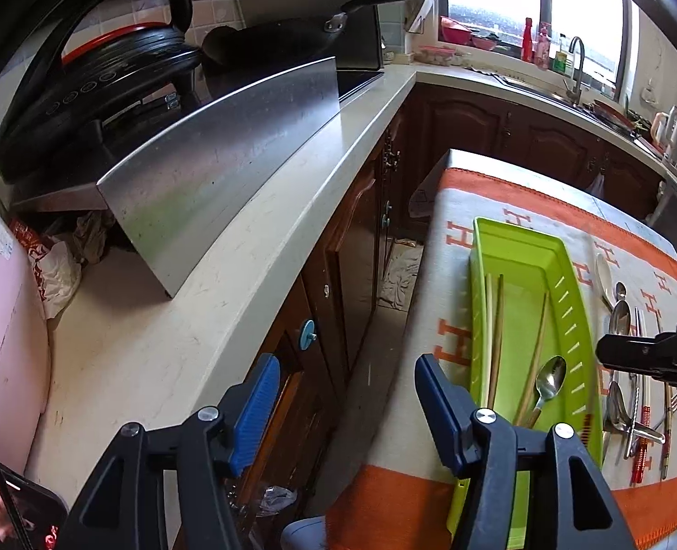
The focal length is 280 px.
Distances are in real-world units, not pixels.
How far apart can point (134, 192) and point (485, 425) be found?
0.180 meters

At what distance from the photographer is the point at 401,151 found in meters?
0.785

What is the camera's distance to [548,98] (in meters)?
0.646

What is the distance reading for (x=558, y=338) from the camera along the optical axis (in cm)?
21.7

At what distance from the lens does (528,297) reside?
25.4 centimetres

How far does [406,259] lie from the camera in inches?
43.14

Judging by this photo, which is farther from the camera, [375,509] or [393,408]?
[393,408]

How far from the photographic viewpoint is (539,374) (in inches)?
7.52

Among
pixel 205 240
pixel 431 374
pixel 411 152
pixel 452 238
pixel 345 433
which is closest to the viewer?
pixel 431 374

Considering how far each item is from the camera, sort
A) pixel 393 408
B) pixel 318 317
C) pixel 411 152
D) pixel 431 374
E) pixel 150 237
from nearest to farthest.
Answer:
pixel 431 374 < pixel 150 237 < pixel 393 408 < pixel 318 317 < pixel 411 152

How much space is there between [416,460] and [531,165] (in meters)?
1.024

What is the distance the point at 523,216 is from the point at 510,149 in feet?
2.088

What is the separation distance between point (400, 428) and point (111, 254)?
11.58 inches

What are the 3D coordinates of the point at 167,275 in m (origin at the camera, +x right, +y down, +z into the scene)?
(-0.105, -0.001, 0.151)

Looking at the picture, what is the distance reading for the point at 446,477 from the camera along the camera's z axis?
158mm

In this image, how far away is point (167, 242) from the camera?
0.147 metres

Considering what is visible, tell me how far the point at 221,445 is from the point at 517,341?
25.8 centimetres

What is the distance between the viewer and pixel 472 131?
793 mm

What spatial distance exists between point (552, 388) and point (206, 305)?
27.4 cm

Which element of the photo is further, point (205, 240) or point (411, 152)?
point (411, 152)

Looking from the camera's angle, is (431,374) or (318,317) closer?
(431,374)

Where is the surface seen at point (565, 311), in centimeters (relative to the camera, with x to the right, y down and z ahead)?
(23.1, 3.3, 21.8)

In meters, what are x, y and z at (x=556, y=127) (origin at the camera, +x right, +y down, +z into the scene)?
(0.727, -0.509, 0.638)
